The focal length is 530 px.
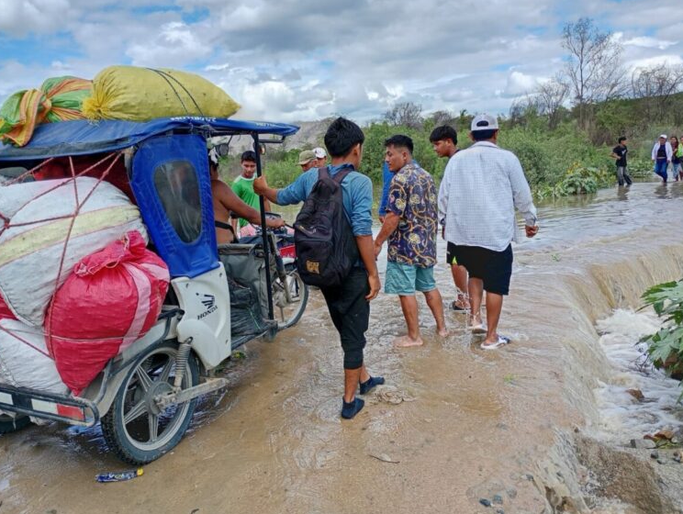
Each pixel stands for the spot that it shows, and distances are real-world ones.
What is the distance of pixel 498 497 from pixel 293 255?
4339 mm

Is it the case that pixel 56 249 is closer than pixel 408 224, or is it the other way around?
pixel 56 249

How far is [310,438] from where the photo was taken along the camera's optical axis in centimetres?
343

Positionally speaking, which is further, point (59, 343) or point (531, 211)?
point (531, 211)

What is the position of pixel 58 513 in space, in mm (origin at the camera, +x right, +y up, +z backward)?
(-1559, -1413, -2925)

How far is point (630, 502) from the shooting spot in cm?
329

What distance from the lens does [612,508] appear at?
10.6 feet

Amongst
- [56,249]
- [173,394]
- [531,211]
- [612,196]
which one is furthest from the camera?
[612,196]

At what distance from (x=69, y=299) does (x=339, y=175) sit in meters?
1.67

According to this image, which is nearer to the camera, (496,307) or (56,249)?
(56,249)

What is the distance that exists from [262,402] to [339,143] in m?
2.04

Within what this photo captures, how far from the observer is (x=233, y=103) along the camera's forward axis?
386cm

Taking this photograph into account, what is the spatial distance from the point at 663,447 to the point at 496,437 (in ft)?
4.45

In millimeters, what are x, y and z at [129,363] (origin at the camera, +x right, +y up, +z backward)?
(-1199, -600, -3007)

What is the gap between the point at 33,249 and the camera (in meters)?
2.68

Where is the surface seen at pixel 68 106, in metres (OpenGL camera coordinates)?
(-1.80, 0.99, -3.50)

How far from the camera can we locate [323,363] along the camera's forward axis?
4705 mm

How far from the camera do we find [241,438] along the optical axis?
352 centimetres

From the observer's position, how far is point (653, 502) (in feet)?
10.6

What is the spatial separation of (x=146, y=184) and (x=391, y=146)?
2329mm

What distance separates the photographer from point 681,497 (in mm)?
3173

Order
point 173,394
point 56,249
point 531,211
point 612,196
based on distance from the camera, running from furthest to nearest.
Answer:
point 612,196 > point 531,211 > point 173,394 > point 56,249

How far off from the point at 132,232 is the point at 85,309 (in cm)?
56
